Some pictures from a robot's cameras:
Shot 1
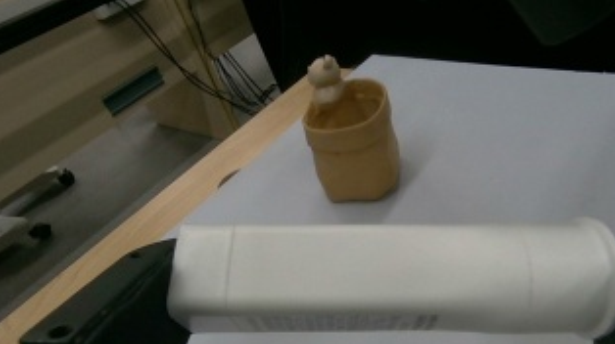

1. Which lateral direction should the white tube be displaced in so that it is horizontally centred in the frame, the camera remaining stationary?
Left
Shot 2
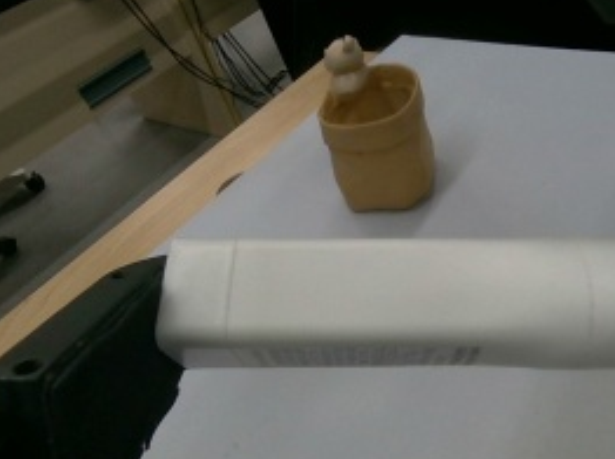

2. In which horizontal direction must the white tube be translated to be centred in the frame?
Left
